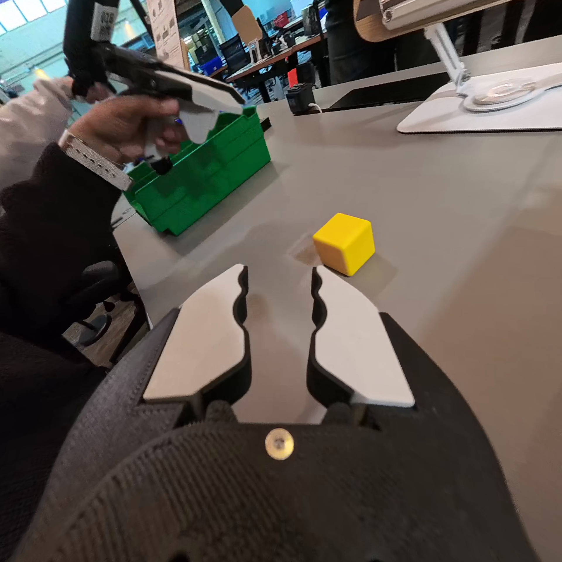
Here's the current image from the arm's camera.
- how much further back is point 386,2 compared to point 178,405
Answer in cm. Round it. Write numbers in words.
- twenty-one centimetres
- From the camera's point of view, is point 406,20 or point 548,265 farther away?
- point 406,20
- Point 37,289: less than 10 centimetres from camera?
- no
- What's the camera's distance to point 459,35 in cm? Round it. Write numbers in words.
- two hundred thirty-six centimetres
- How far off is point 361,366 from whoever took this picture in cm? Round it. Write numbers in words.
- seven centimetres
